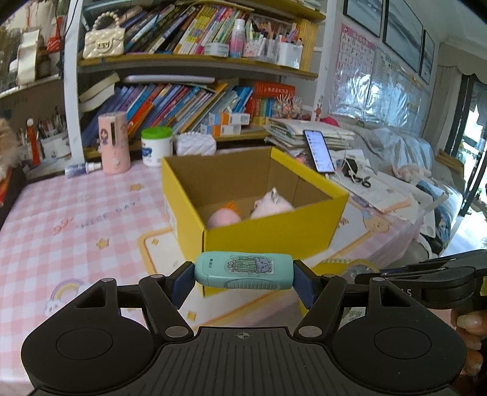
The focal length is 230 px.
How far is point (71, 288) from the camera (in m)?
0.253
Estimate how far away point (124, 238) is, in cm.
36.5
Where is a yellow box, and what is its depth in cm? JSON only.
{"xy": [274, 235], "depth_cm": 28.6}
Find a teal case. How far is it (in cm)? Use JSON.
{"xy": [243, 270], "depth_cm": 13.1}
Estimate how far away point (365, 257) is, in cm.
39.6
